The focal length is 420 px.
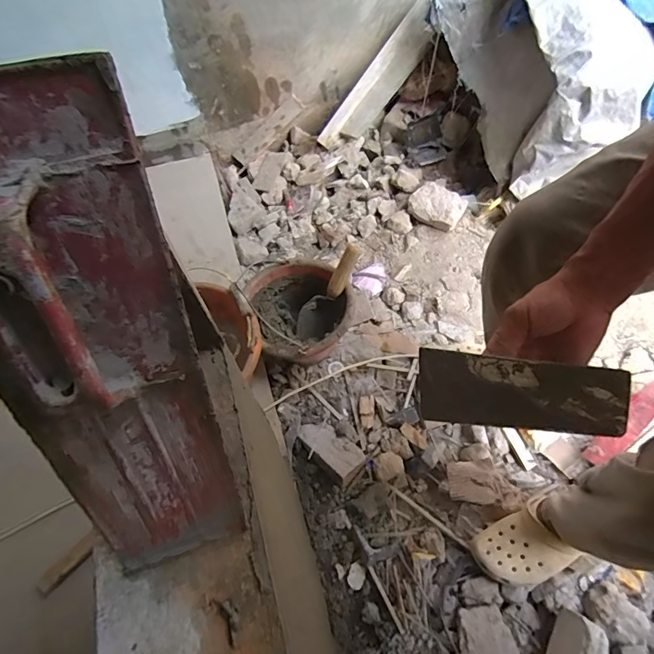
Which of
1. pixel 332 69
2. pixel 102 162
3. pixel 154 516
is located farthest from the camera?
pixel 332 69

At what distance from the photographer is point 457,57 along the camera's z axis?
1060 millimetres

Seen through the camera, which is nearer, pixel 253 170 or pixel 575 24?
pixel 575 24

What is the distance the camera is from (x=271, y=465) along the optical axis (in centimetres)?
85.3

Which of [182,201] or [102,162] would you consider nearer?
[102,162]

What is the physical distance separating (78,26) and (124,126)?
118.4cm

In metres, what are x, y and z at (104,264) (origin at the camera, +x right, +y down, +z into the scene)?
(-0.105, -0.030, 0.201)

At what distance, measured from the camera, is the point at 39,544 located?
82.8 cm

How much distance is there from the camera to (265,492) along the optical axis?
2.760ft

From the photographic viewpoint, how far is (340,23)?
3.785ft

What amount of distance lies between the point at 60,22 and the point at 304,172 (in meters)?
0.691

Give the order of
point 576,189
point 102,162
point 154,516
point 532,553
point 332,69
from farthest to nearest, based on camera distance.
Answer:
point 332,69
point 532,553
point 576,189
point 154,516
point 102,162

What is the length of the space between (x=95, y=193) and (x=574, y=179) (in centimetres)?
49.1

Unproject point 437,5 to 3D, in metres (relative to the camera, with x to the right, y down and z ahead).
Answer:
(0.266, -0.773, 1.026)

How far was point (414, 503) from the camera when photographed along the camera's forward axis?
90.7 centimetres

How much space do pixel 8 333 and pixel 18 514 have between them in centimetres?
89.6

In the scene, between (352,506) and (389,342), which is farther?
(389,342)

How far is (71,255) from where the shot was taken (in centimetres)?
19.6

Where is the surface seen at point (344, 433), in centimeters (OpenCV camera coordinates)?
(4.0, 24.2, 95.8)

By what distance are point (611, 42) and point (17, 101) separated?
1079 mm

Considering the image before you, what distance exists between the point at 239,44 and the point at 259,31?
63 millimetres

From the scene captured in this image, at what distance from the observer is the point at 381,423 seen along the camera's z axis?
0.963m

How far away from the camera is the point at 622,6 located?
85.9 cm
